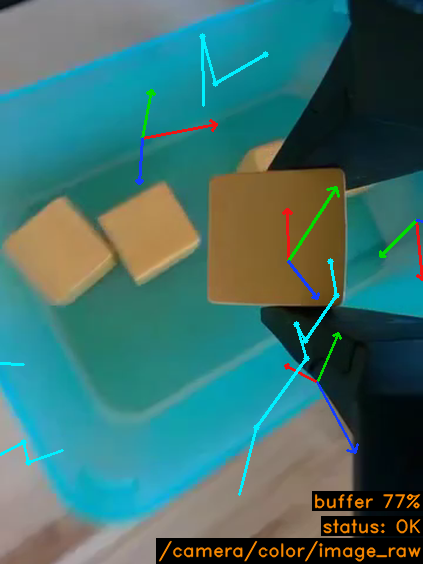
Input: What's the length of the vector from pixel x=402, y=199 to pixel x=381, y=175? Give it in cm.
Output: 14.2 centimeters
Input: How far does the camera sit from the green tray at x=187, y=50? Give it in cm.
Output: 17.4 centimeters
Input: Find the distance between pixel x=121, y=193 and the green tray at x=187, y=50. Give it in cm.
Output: 7.1 centimeters
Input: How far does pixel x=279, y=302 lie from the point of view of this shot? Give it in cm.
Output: 8.4 centimeters
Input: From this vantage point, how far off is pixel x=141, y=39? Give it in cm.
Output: 18.9 centimeters
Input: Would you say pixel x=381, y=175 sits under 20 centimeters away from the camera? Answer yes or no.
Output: Yes
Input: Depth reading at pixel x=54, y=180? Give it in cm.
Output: 17.6 centimeters
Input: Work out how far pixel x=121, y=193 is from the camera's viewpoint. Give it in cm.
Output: 18.1 centimeters
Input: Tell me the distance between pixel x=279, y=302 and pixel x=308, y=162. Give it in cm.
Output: 3.0 centimeters
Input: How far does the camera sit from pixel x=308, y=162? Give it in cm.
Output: 7.9 centimeters
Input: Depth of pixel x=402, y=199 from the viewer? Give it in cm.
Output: 20.9 centimeters
